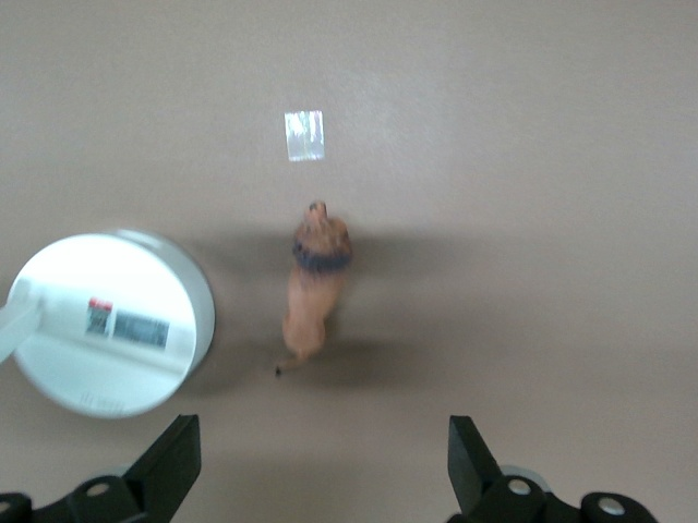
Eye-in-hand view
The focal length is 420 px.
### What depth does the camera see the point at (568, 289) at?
0.295 m

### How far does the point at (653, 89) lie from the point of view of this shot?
0.270 m

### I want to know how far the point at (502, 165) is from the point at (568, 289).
0.100 m

